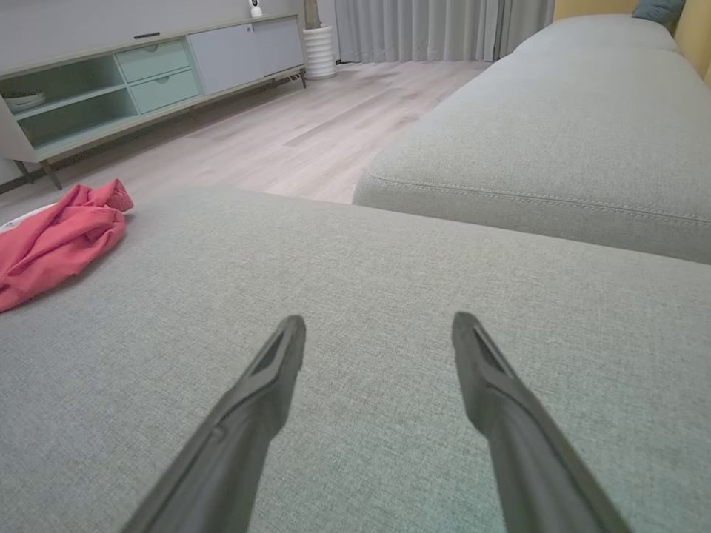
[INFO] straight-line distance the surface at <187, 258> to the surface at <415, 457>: 10.8 inches
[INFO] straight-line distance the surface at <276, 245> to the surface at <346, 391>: 7.2 inches
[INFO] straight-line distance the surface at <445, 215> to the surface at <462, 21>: 137.2 inches
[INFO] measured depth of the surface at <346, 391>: 7.6 inches
